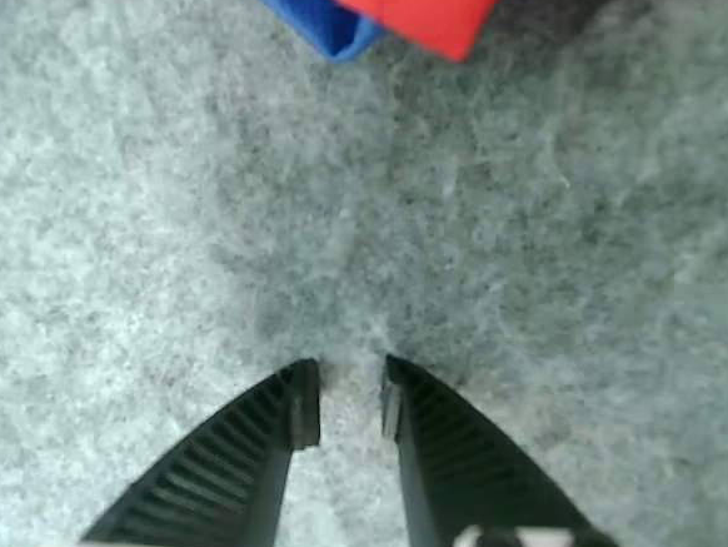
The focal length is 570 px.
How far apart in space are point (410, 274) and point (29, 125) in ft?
0.311

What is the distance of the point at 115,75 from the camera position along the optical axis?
12.5cm

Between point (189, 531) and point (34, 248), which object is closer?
point (189, 531)

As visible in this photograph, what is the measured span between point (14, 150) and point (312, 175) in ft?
0.229

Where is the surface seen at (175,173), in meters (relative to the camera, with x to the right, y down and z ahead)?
(-0.044, -0.023, 0.133)

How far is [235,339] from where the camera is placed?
0.494 ft

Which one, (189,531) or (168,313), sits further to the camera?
(168,313)

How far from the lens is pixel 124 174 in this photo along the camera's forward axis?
13.3 centimetres

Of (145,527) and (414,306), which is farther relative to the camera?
(414,306)

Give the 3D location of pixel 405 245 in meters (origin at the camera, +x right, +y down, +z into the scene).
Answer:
(0.010, -0.007, 0.135)

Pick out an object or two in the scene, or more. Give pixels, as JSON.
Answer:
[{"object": "blue shirt", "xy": [330, 14]}]

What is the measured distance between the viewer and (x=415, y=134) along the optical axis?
125 millimetres

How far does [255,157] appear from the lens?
0.422 feet

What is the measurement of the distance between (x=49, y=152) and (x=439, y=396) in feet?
0.342

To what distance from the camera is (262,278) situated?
143mm

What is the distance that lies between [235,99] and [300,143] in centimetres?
1.7

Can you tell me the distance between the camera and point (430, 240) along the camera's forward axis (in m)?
0.134

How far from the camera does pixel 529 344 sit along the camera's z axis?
142mm
